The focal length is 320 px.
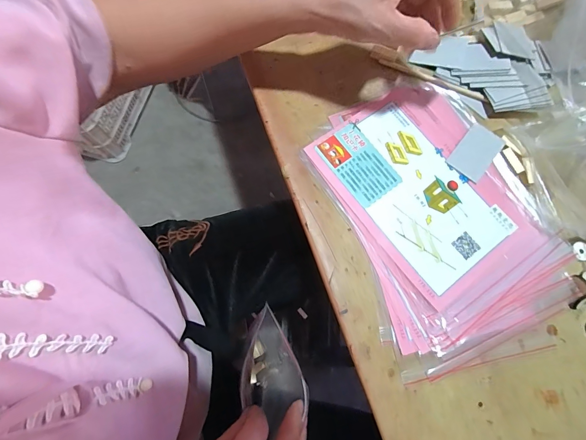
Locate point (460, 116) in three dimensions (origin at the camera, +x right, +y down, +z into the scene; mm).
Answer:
(191, -118, 366)

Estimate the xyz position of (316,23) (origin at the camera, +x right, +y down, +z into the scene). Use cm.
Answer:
(2.1, -17.1, 27.9)

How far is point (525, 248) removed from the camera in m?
0.322

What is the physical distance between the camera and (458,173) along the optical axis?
0.345m

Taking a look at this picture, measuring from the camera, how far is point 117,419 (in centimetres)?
24.7

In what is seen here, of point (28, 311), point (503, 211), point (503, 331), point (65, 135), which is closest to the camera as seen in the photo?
point (28, 311)

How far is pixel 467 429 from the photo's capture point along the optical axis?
28.6 centimetres

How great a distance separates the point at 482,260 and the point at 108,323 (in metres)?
0.341

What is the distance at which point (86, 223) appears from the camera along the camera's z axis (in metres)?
0.273

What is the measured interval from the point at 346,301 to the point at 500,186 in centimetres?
20.7

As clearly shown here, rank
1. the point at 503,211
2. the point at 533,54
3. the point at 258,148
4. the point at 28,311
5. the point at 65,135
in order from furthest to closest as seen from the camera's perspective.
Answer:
1. the point at 258,148
2. the point at 533,54
3. the point at 503,211
4. the point at 65,135
5. the point at 28,311

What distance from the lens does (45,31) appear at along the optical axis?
247 mm

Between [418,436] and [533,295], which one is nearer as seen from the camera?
[418,436]

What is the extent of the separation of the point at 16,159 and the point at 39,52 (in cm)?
8.2

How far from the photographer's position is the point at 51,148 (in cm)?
25.1

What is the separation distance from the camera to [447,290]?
0.307 metres

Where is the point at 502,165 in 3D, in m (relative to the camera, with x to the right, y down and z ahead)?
(0.227, -0.059, 0.347)

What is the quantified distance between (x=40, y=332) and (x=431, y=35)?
370 mm

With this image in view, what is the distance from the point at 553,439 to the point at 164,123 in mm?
1241

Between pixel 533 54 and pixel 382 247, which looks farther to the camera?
pixel 533 54

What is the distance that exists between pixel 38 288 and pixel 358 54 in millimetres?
384

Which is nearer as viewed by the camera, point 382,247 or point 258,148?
point 382,247

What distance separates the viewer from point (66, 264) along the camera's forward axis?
0.242 m
